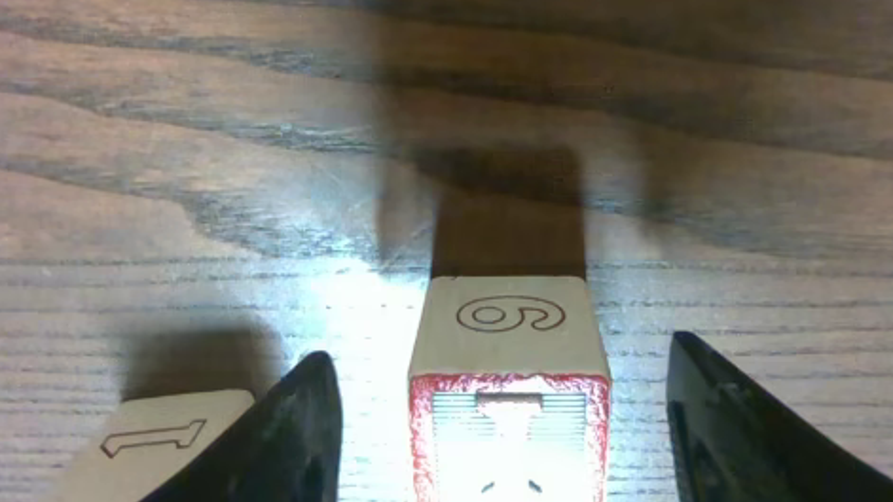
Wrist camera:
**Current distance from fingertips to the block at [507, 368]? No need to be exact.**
1 cm away.

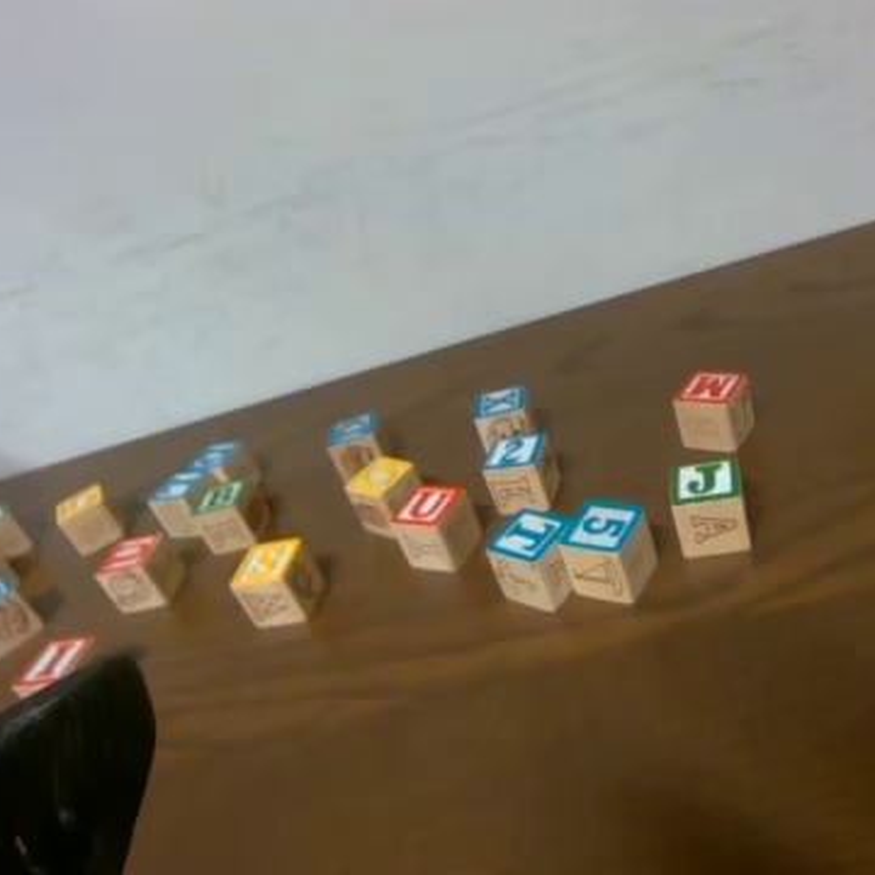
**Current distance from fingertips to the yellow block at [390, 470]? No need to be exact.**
34 cm away.

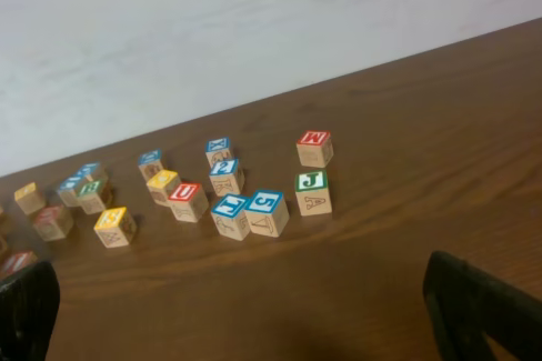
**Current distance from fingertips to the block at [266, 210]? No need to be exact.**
23 cm away.

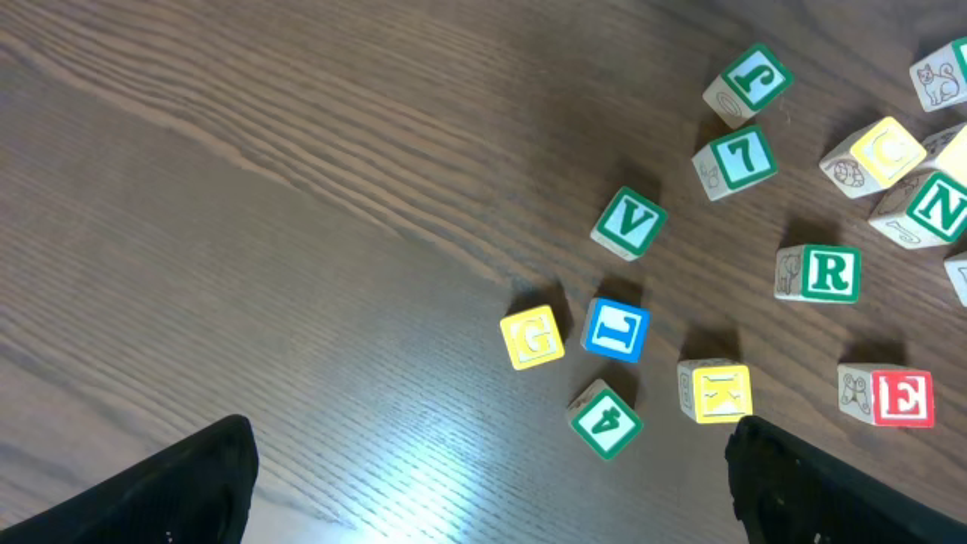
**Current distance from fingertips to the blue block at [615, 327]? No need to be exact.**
19 cm away.

